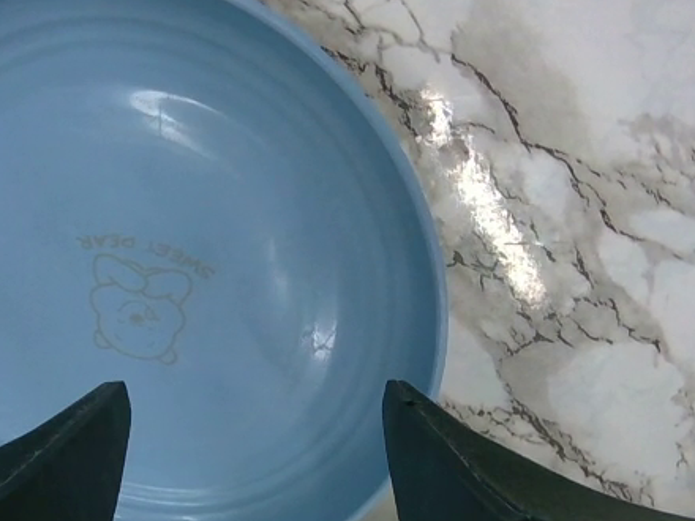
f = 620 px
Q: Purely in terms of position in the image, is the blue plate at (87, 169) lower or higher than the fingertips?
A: Higher.
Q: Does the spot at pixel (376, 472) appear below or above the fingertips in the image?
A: Below.
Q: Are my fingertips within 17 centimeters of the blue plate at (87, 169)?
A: Yes.
